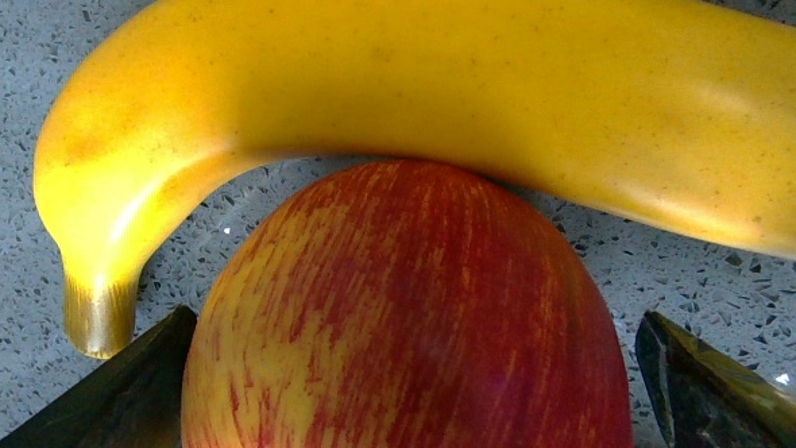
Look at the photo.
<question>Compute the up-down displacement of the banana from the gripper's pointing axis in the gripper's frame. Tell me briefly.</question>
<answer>A correction of 0.04 meters up.</answer>
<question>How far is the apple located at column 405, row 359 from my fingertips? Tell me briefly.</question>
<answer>Looks like 0.04 meters.</answer>
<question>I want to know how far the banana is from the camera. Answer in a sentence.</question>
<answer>It's 0.08 meters away.</answer>
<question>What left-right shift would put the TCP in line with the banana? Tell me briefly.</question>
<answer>Maybe 0.03 meters right.</answer>
